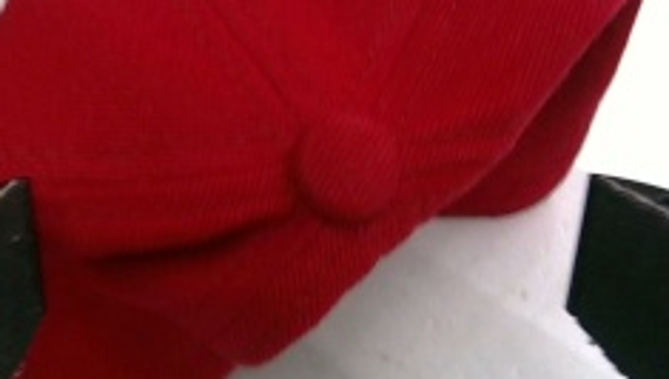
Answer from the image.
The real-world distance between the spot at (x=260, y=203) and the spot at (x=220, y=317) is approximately 2 centimetres.
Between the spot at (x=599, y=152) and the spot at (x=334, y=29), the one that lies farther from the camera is the spot at (x=599, y=152).
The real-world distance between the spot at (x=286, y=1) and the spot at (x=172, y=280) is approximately 5 centimetres.
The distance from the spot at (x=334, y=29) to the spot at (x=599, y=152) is 14 centimetres.
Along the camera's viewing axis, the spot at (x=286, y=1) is 11 centimetres out.
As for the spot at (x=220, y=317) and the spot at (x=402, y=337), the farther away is the spot at (x=402, y=337).
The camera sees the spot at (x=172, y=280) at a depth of 10 centimetres.
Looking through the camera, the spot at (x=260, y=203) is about 10 centimetres away.
